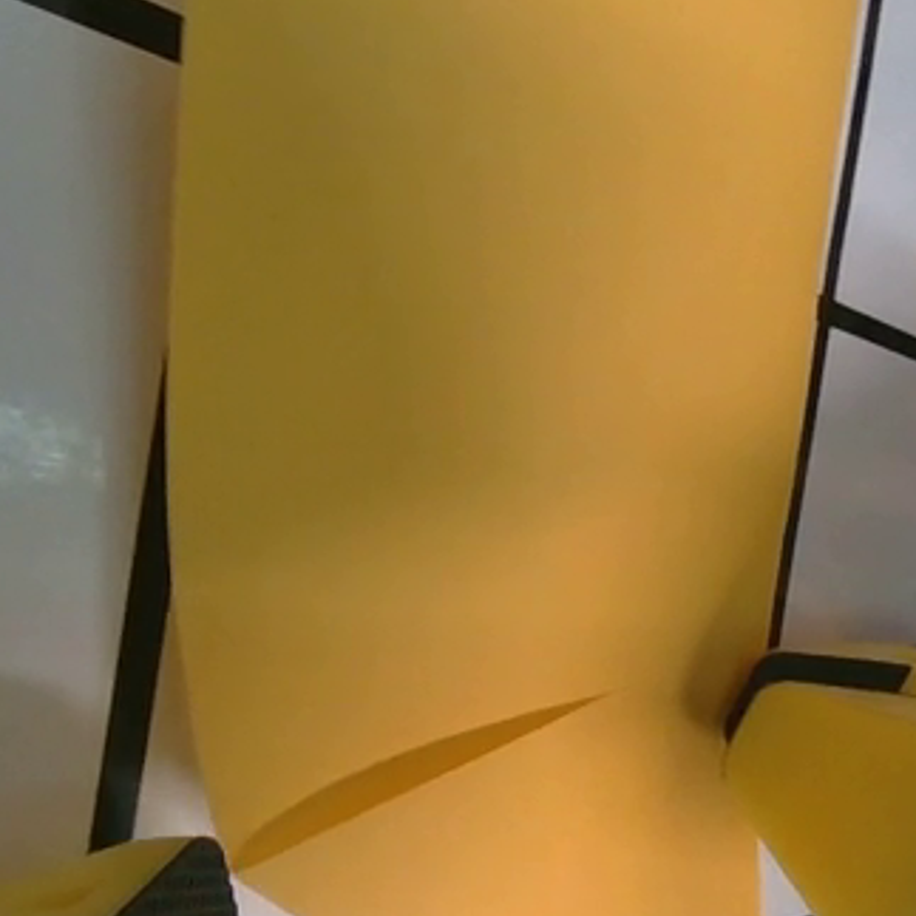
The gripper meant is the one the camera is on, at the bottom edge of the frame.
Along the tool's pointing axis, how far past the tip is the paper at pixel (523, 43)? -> About 5.5 centimeters.
